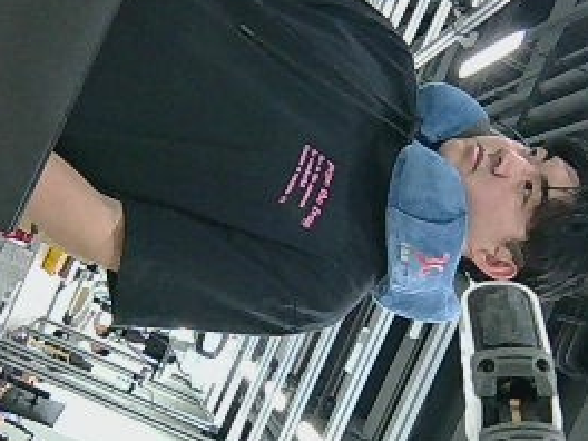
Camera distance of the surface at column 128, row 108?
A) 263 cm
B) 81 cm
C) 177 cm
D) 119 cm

D) 119 cm

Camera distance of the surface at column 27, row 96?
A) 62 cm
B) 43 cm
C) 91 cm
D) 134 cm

A) 62 cm

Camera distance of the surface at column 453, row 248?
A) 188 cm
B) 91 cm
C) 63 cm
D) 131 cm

D) 131 cm

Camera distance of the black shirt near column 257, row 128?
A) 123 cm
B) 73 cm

A) 123 cm

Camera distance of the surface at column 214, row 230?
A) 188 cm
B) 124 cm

B) 124 cm

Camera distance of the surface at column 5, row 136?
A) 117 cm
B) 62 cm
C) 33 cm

B) 62 cm

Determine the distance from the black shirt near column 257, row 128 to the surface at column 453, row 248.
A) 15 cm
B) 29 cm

B) 29 cm

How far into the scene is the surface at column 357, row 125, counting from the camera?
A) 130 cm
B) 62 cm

A) 130 cm

